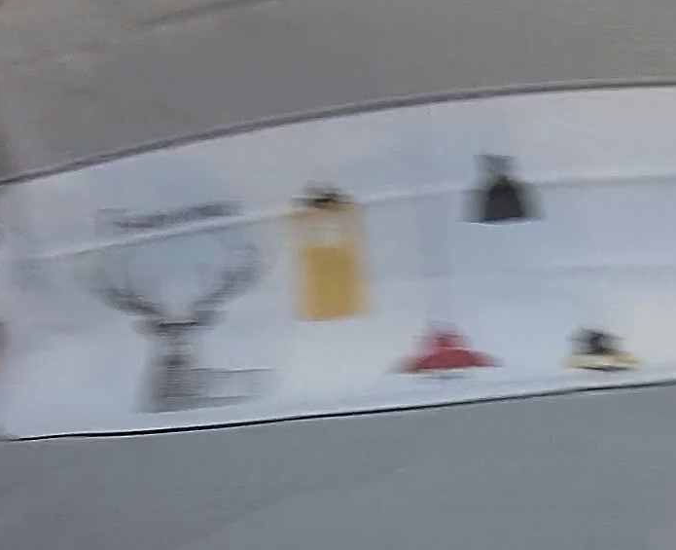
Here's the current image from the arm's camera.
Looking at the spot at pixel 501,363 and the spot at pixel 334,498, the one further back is the spot at pixel 501,363.
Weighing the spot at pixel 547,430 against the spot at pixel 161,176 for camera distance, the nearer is the spot at pixel 547,430.
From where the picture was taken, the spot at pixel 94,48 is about 70.7 centimetres away.
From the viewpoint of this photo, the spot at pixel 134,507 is 51.7 centimetres away.
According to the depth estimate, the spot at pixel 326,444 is 55.6 centimetres from the camera.
